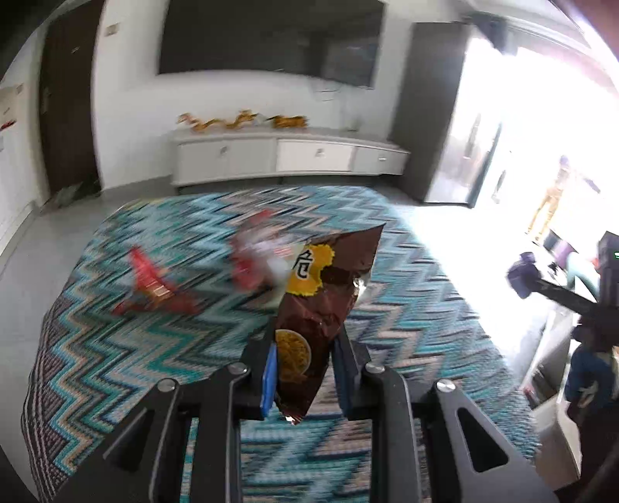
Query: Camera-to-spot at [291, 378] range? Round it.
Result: About 10 cm
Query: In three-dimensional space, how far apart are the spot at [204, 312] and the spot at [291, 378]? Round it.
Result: About 16 cm
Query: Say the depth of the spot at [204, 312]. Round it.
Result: About 23 cm
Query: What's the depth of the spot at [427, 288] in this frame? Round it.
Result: About 30 cm
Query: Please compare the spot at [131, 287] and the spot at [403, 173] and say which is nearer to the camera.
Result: The spot at [131, 287]
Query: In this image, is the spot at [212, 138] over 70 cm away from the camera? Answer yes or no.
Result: Yes
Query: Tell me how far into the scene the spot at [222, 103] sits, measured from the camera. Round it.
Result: About 121 cm
